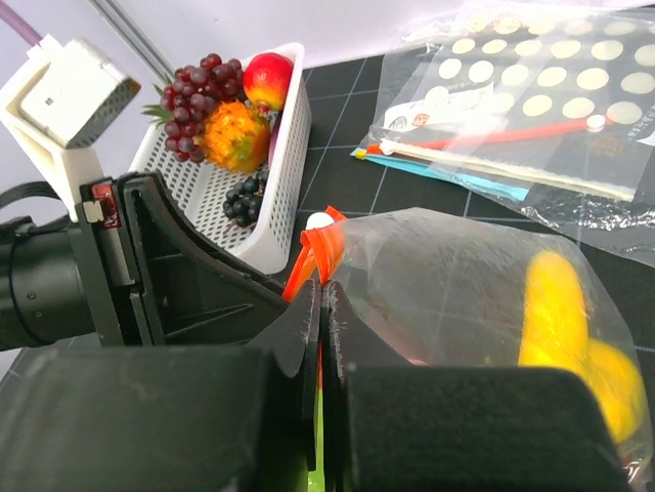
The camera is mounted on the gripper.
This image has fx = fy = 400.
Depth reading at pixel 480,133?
From the viewpoint of this photo, pixel 480,133 is 44.9 cm away.
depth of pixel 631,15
The depth of pixel 631,15 is 44.4 cm.
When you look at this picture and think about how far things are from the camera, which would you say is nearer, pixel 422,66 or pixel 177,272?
Between pixel 422,66 and pixel 177,272, the lens is nearest to pixel 177,272.
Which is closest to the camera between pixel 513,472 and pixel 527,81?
Of pixel 513,472 and pixel 527,81, the shallower in depth is pixel 513,472.
